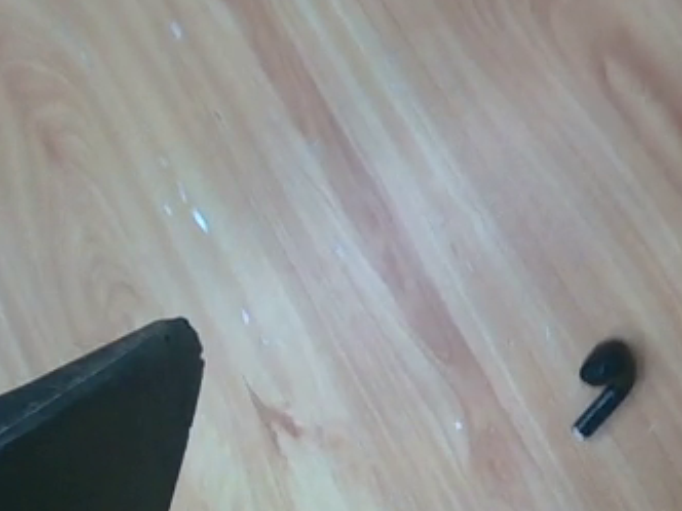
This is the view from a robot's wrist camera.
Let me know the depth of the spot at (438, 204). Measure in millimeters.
roughly 284 mm
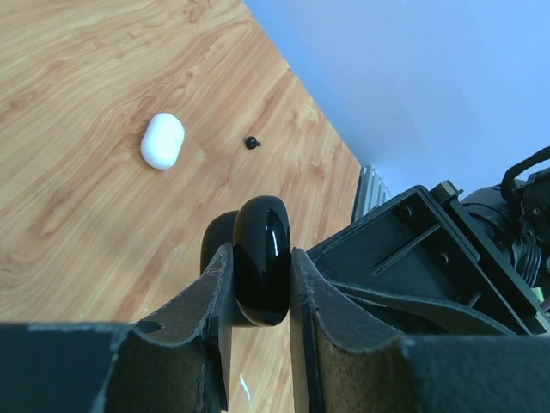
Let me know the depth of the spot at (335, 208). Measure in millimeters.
roughly 664 mm
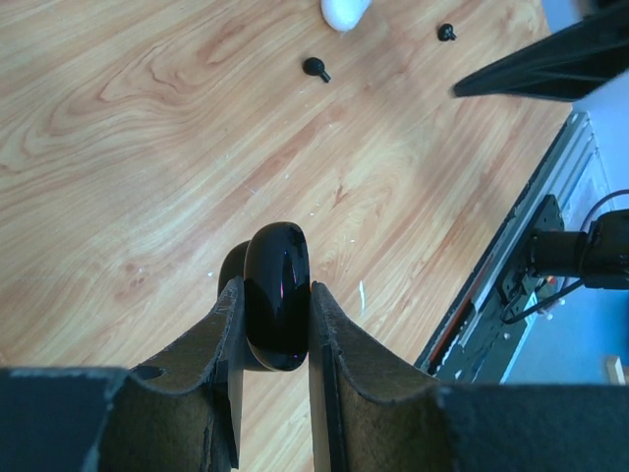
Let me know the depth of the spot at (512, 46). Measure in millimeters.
roughly 597 mm
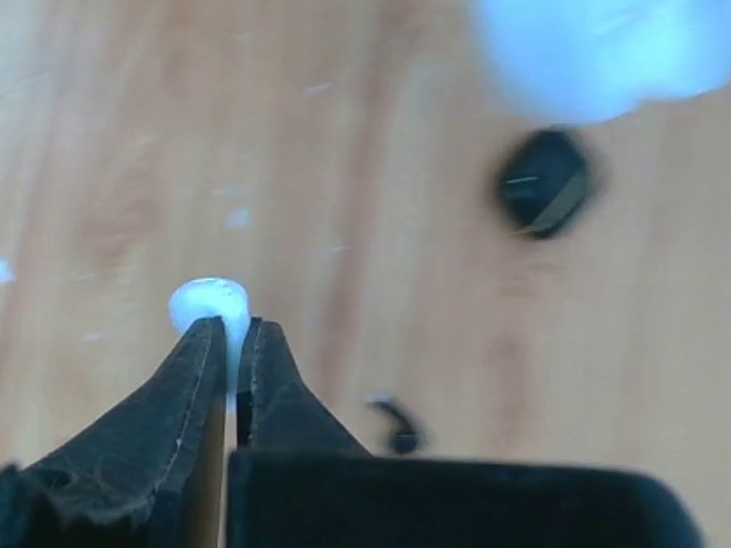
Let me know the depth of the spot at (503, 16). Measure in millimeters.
roughly 148 mm
